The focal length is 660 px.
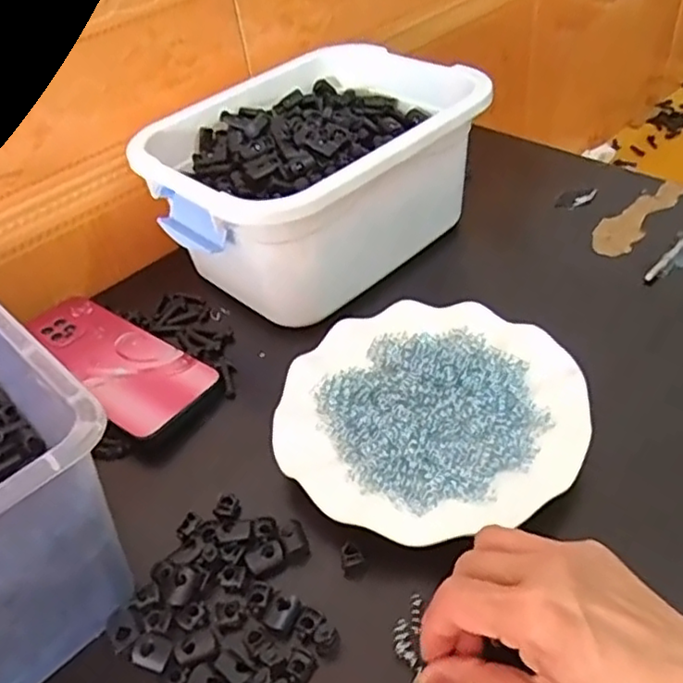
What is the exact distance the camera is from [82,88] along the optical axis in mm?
484

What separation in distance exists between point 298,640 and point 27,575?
0.432 ft

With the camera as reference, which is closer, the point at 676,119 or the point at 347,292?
the point at 347,292

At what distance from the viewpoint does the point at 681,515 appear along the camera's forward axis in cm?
49.2

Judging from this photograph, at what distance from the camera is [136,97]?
51.6 cm

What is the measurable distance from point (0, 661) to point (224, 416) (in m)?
0.198

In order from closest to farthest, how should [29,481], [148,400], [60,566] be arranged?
[29,481] → [60,566] → [148,400]

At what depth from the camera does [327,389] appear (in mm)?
429

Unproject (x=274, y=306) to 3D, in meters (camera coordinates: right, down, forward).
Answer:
(-0.050, -0.026, 0.493)

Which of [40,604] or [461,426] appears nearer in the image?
[40,604]

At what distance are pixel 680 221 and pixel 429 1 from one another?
0.357 meters

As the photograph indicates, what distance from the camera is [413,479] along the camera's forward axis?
376 mm

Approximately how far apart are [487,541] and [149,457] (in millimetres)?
230

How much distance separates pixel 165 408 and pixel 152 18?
29.8cm

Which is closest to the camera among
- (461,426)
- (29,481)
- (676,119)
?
(29,481)

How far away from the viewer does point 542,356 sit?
16.72 inches

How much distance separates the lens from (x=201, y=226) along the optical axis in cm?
47.8

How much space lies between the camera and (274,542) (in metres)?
0.365

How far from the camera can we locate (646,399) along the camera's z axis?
519 millimetres

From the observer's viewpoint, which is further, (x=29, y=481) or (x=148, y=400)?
(x=148, y=400)

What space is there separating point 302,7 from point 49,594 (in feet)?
1.677

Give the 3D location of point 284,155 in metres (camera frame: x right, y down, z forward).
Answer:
(-0.042, -0.139, 0.494)

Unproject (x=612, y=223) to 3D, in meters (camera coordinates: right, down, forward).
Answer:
(0.228, -0.099, 0.558)
